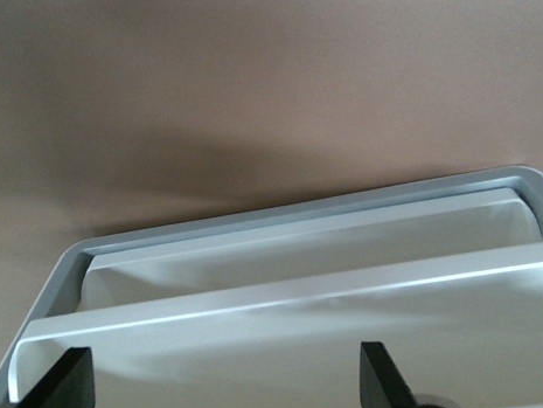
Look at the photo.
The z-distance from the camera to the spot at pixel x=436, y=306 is 19 centimeters.
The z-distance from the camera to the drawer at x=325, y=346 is 20 centimeters.
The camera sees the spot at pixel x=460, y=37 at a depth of 21 centimeters.
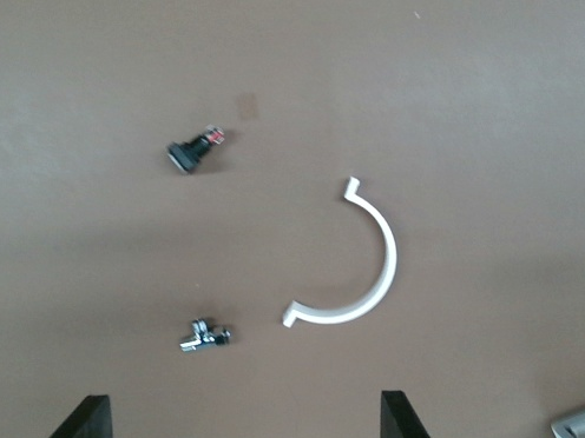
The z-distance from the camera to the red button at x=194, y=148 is 51 centimeters.
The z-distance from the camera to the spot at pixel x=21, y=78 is 53 centimeters.
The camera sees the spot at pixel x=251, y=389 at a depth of 58 centimeters.
